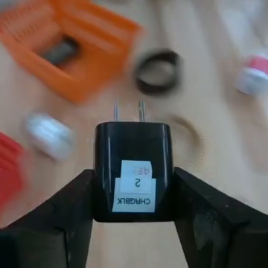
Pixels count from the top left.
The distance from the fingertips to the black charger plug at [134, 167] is 2.0 cm.
